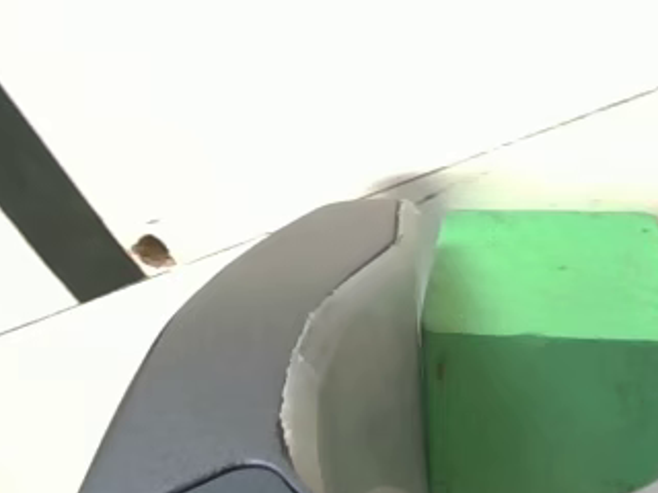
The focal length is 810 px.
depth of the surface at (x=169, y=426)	8 centimeters
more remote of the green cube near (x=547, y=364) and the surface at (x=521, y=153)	the surface at (x=521, y=153)
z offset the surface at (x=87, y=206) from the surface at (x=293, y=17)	3 centimeters
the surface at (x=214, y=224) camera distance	17 centimeters
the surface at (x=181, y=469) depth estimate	8 centimeters
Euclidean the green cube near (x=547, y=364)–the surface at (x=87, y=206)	10 centimeters
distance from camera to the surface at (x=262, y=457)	7 centimeters
